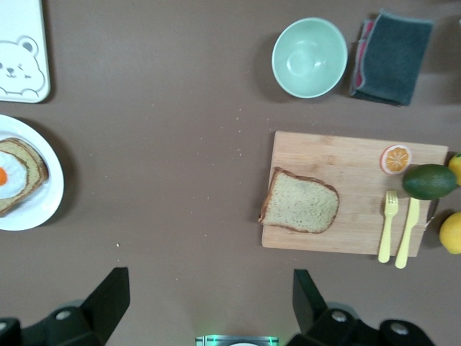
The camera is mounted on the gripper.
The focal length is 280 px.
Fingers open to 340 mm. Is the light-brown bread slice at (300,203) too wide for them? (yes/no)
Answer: No
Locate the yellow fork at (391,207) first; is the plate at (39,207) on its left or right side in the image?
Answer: Left
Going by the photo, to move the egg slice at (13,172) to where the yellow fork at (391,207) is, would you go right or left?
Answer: Right
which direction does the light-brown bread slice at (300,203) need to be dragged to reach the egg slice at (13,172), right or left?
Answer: Left
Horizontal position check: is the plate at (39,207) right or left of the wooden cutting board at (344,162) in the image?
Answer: Left
